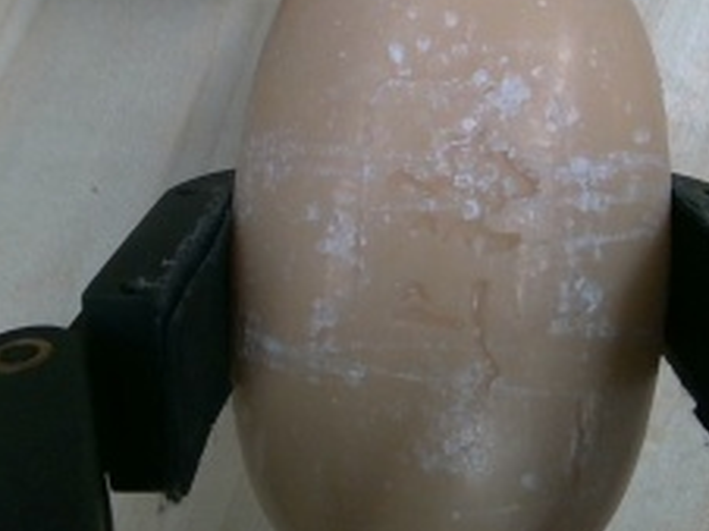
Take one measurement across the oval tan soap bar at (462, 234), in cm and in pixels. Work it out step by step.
Physical span ≈ 5.1 cm
Endpoints: (236, 234), (666, 234)
Span in the image = 666 − 236 = 430 px
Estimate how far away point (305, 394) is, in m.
0.074
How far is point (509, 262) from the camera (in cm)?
7.2
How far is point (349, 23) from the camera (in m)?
0.077
